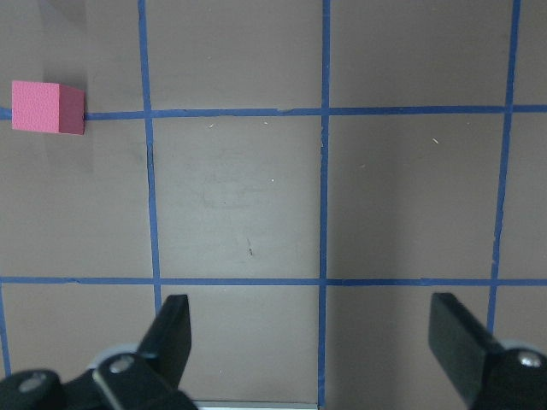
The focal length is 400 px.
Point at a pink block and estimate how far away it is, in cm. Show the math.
Position in the image: (44, 107)
Edge pixels: (46, 132), (49, 82)
Size in the image = √((49 - 46)² + (132 - 82)²) = 50 px
Actual size ≈ 6.0 cm
Depth = focal length · actual size / size in the image = 400 · 6.0 / 50 = 48.0 cm
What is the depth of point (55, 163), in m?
0.56
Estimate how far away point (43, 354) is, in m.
0.60
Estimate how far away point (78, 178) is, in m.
0.56
